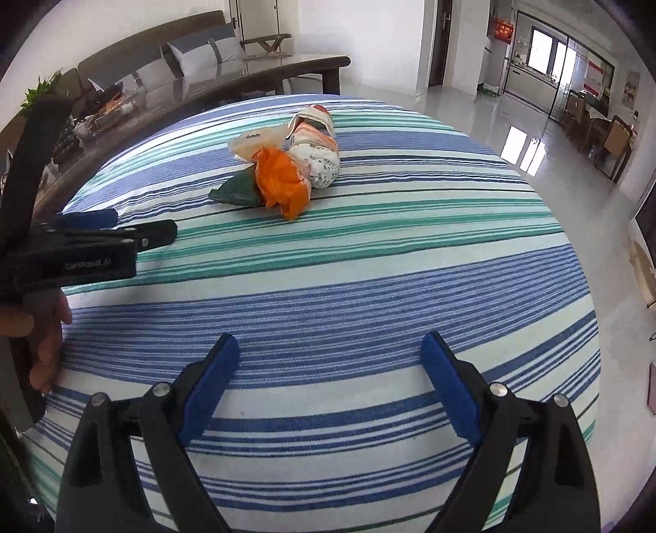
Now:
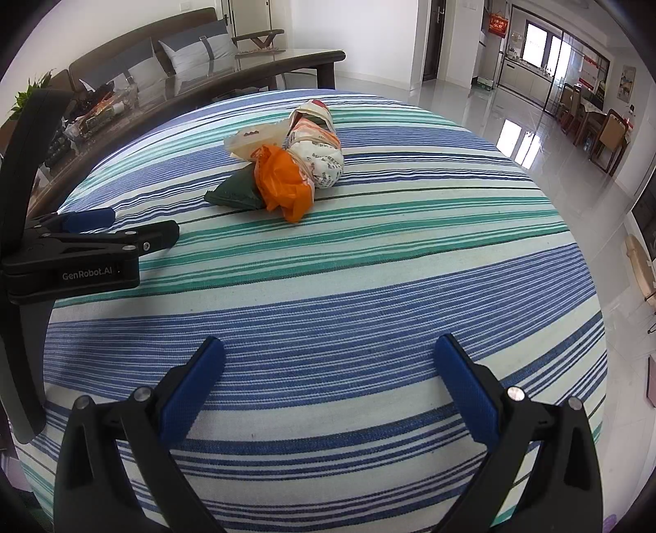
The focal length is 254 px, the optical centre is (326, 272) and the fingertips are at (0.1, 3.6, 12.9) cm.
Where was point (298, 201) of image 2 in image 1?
[294, 200]
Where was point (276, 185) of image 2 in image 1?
[274, 184]
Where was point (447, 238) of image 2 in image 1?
[437, 236]
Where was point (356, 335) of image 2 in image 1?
[343, 322]
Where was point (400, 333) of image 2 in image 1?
[386, 322]
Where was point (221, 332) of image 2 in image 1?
[218, 317]
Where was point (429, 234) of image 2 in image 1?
[419, 232]
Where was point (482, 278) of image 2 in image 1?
[470, 273]
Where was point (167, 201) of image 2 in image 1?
[174, 198]
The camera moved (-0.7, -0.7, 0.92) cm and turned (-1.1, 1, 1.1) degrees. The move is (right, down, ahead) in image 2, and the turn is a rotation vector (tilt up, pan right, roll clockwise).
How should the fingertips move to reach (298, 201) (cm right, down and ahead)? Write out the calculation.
Match in image 1: (294, 200)
Lens distortion: small
Corrected for the turn = (294, 200) rotated by (1.1, -1, -1.1) degrees = (288, 195)
Shift in x = 288 - 298 = -10 px
Pixels from centre = 288 - 326 = -38 px
Depth = (focal length · move right - pixels from centre · move ahead) / shift = (254 · (-0.7) - (-38) · 0.92) / (-10) = (-177.8 - (-34.96)) / (-10) = -142.84 / (-10) = 14.3 cm
Right of the camera ≈ -1.7 cm
Down from the camera ≈ -4.1 cm
Offset = (right, down, depth) - fingertips = (-1.7, -4.1, 14.3) - (0.1, 3.6, 12.9) = (-1.8, -7.7, 1.4) cm
Would closing now pinch that exact spot? no
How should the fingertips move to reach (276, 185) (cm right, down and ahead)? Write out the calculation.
Match in image 1: (274, 184)
Lens distortion: small
Corrected for the turn = (274, 184) rotated by (1.1, -1, -1.1) degrees = (267, 179)
Shift in x = 267 - 276 = -9 px, too small to triangulate
Depth by eye ≈ 14.2 cm
Right of the camera ≈ -3.0 cm
Down from the camera ≈ -5.2 cm
Offset = (right, down, depth) - fingertips = (-3.0, -5.2, 14.2) - (0.1, 3.6, 12.9) = (-3.1, -8.8, 1.3) cm
Would closing now pinch that exact spot? no
